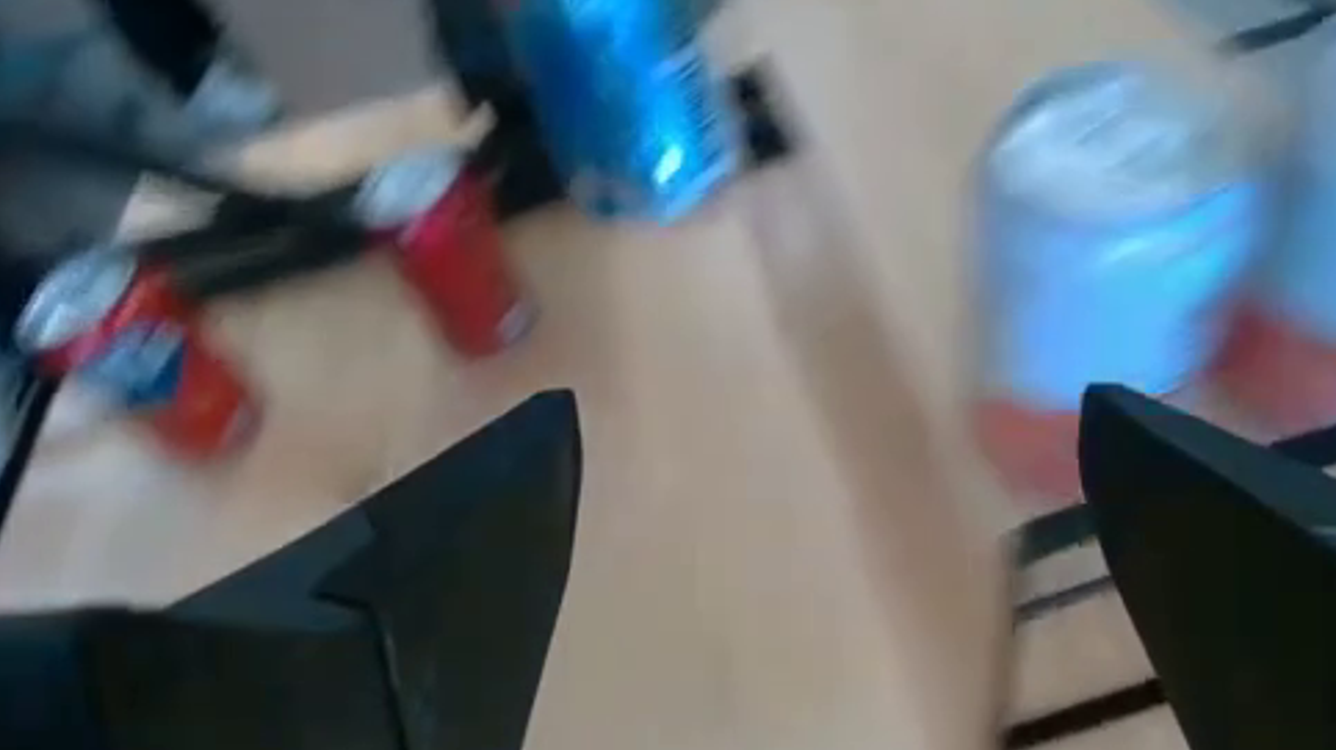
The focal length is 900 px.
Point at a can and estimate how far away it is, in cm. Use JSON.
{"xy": [112, 333], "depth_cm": 44.9}
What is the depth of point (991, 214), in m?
0.212
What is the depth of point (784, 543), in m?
0.439
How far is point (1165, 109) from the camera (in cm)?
20.7
